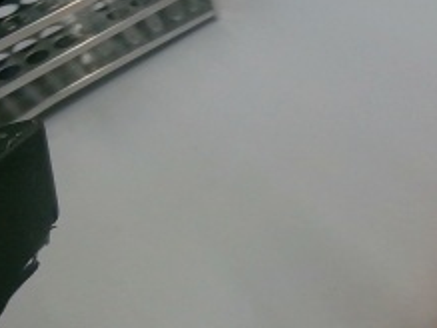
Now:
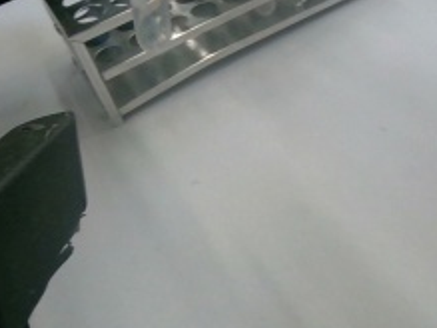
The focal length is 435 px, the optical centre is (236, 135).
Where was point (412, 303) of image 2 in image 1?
[197, 294]
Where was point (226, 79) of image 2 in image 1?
[70, 116]
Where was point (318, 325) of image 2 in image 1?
[117, 326]
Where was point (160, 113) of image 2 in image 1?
hidden
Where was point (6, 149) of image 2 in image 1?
on the gripper
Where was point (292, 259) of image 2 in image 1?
[103, 272]
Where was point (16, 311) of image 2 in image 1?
on the gripper
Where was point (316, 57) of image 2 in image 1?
[151, 88]
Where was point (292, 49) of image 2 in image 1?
[132, 82]
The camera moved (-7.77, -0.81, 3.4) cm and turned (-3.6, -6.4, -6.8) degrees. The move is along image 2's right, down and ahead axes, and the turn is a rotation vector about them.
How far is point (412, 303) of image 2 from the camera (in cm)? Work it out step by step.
In image 1: (197, 294)
Lens distortion: small
Corrected for the turn = (197, 294) rotated by (3.6, 6.4, 6.8) degrees = (229, 260)
Parallax in x = 229 - 412 = -183 px
Pixels from centre = 229 - 236 = -7 px
Depth = (focal length * move right - pixels from centre * move ahead) / parallax = (435 * (-7.77) - (-7) * 3.4) / (-183) = (-3379.95 - (-23.8)) / (-183) = -3356.15 / (-183) = 18.3 cm
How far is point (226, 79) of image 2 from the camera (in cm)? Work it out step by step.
In image 1: (70, 116)
Lens distortion: small
Corrected for the turn = (70, 116) rotated by (3.6, 6.4, 6.8) degrees = (128, 74)
Parallax in x = 128 - 226 = -98 px
Pixels from centre = 128 - 236 = -108 px
Depth = (focal length * move right - pixels from centre * move ahead) / parallax = (435 * (-7.77) - (-108) * 3.4) / (-98) = (-3379.95 - (-367.2)) / (-98) = -3012.75 / (-98) = 30.7 cm
